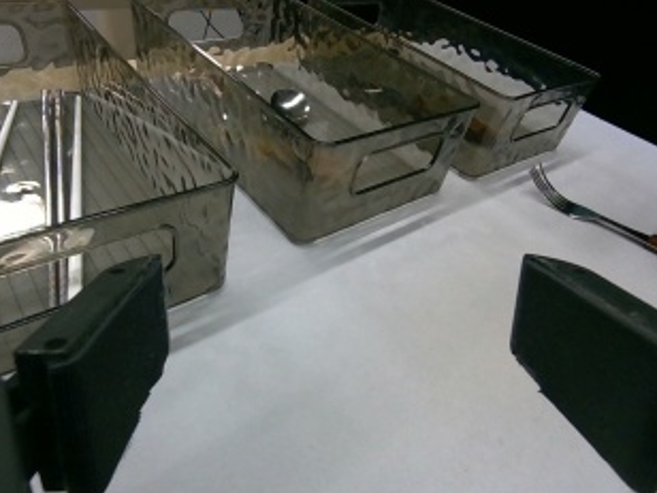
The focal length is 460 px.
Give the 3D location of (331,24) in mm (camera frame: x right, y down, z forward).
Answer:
(2, -201, 419)

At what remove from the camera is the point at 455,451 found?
21.8cm

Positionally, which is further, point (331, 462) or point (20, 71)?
point (20, 71)

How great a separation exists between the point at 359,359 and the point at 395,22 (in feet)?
1.62

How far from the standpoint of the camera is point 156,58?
37.1 cm

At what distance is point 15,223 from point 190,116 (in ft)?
0.49

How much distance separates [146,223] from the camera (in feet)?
0.63

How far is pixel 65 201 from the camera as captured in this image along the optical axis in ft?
0.92

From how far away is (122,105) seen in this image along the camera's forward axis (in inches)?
12.05

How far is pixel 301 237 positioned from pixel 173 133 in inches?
3.92

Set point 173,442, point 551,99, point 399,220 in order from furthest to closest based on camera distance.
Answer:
point 551,99 → point 399,220 → point 173,442

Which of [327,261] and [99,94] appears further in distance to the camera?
[99,94]

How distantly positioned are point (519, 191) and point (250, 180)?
9.33 inches

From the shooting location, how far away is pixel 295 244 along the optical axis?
30.2cm

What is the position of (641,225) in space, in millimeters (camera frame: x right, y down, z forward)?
(264, -18, 404)

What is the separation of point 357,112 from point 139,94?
0.690 ft

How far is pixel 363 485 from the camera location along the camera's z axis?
0.20 meters

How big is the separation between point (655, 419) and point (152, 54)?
1.335 ft

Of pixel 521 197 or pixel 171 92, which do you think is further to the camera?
pixel 521 197

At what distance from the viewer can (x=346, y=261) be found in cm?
29.9

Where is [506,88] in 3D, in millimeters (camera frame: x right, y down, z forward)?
(190, -170, 506)

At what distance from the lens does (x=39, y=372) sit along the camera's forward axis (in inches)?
2.32

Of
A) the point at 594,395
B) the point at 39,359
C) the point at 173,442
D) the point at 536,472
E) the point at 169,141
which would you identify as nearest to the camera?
the point at 39,359
